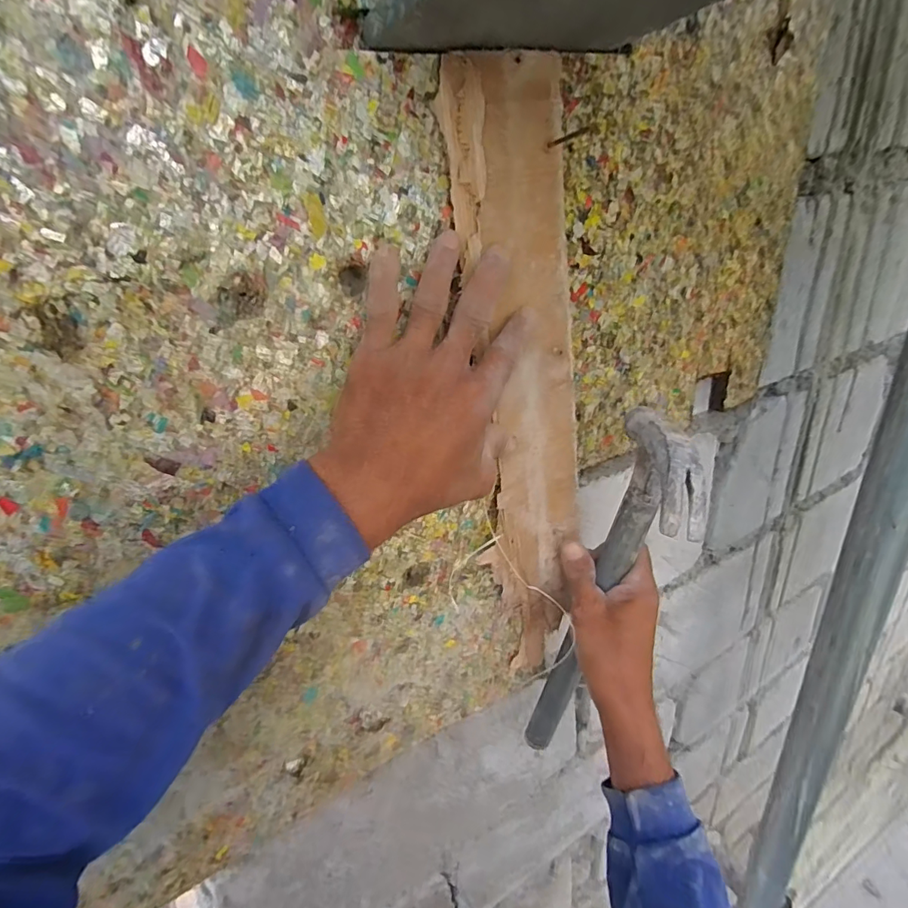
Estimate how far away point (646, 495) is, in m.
0.394
